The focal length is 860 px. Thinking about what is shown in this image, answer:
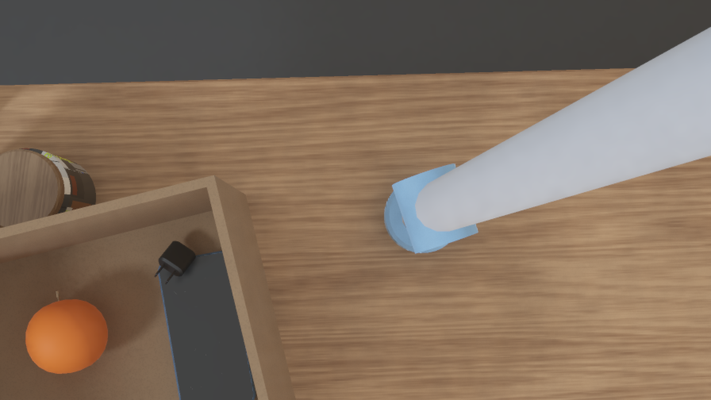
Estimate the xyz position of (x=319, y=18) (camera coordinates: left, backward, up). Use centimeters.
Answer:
(6.5, -154.0, 32.6)

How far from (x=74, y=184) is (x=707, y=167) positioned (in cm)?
64.9

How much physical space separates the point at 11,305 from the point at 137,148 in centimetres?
20.7

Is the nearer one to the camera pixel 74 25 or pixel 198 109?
pixel 198 109

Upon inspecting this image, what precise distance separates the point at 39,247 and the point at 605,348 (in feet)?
1.900

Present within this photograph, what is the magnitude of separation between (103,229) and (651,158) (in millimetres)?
582

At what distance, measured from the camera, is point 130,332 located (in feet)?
2.904

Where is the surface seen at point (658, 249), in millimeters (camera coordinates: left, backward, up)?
(-319, -901, -52)

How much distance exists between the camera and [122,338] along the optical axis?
2.902 ft

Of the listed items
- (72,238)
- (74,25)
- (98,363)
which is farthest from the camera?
(74,25)

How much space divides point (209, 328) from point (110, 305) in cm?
10.7

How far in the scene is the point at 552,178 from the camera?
1.462ft

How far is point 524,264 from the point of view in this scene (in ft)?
2.946

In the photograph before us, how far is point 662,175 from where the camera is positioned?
90.6 cm

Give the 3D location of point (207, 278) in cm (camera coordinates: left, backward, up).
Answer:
(15.2, -88.2, -8.1)

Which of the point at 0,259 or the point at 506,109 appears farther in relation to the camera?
the point at 506,109

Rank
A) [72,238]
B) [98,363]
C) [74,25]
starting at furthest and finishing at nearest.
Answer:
[74,25]
[98,363]
[72,238]

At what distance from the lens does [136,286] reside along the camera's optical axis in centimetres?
88.8

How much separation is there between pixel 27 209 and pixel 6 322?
164mm

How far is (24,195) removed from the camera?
30.97 inches

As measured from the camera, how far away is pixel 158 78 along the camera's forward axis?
153.0cm

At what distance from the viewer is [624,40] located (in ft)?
5.070
